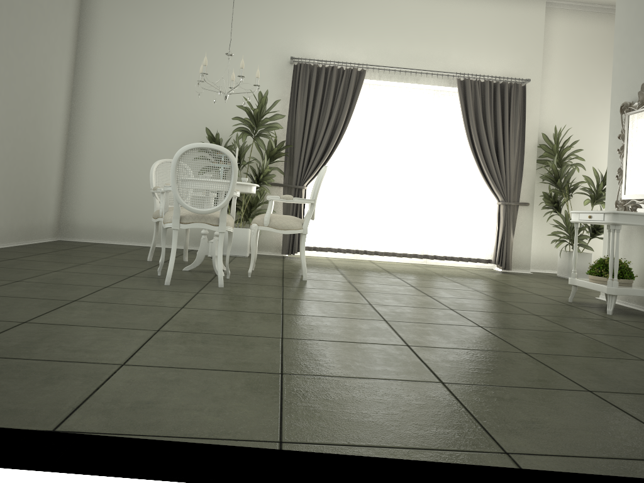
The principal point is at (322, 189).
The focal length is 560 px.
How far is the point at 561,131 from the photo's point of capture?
7.70 meters

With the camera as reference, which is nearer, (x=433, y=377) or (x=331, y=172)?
(x=433, y=377)

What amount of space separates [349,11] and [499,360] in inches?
240

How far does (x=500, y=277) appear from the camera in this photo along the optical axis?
6.80 metres

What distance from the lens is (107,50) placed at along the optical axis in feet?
24.4

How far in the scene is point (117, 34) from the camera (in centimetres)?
746

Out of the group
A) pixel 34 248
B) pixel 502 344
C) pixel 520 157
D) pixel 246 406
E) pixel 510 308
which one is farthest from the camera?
pixel 520 157

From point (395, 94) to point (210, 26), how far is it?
2692 millimetres

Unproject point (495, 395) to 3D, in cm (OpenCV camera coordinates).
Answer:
(63, 75, 202)

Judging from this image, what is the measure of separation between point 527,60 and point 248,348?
679cm

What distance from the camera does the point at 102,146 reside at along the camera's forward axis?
24.2 feet

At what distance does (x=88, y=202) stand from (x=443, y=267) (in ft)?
15.8

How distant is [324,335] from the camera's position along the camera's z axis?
2.79m

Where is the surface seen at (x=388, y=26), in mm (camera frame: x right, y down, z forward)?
(932, -2258, 7725)

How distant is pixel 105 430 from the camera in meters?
1.46

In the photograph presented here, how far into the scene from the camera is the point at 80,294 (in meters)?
3.44

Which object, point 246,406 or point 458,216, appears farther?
point 458,216

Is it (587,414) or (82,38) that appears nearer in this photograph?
(587,414)

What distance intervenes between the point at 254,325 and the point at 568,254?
5.69 meters

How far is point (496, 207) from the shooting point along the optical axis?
25.3 ft

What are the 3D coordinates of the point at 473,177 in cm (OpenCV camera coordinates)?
(209, -16, 762)

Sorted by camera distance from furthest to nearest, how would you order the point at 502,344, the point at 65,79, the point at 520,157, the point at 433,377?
the point at 520,157 > the point at 65,79 > the point at 502,344 > the point at 433,377

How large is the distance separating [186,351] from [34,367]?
1.88 ft
